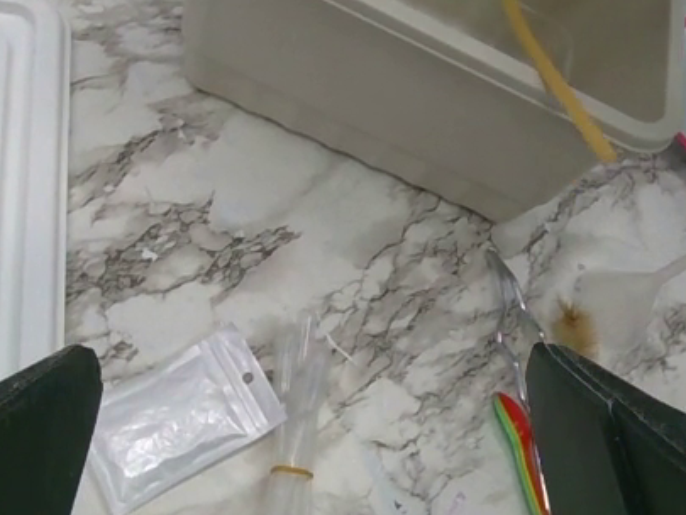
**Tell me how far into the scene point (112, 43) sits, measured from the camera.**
About 47 cm

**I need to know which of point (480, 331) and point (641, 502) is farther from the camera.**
Point (480, 331)

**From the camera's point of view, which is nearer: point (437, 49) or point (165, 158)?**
Point (437, 49)

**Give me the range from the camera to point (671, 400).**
About 49 cm

